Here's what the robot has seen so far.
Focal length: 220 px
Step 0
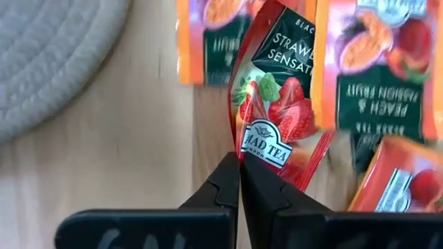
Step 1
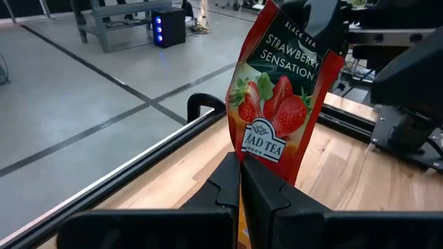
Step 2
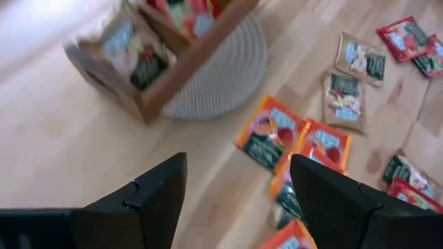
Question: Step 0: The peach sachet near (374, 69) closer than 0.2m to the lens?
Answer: Yes.

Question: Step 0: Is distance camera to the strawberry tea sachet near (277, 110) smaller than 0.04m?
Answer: No.

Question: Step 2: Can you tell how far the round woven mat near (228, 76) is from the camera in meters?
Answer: Its depth is about 0.266m.

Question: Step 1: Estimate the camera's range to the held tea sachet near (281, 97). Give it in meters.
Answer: Its depth is about 0.110m.

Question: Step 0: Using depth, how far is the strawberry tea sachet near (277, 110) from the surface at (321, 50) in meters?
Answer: About 0.031m.

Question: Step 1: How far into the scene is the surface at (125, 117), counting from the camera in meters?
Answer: About 1.919m.

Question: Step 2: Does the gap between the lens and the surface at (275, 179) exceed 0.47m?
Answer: No.

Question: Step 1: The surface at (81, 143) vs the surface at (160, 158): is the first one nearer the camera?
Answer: No.

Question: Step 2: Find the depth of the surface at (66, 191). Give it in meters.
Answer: It's 0.203m away.

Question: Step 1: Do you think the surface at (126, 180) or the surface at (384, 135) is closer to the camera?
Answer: Closer: the surface at (126, 180)

